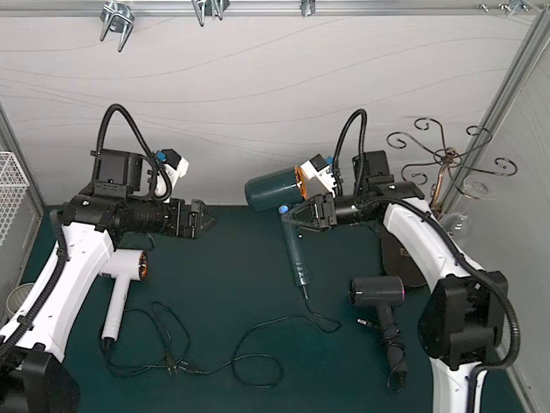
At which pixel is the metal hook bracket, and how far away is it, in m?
(121, 15), 0.810 m
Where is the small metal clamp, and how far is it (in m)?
(307, 2), 0.803 m
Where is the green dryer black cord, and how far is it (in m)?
(183, 373), 0.914 m
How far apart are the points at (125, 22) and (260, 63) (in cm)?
29.5
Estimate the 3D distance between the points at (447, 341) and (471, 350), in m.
0.04
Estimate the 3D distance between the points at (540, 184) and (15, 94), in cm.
118.9
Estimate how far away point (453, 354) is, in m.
0.59
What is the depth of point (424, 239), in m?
0.65
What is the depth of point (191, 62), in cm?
94.0
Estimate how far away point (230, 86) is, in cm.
98.3
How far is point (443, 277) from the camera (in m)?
0.59
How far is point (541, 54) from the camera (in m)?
0.91
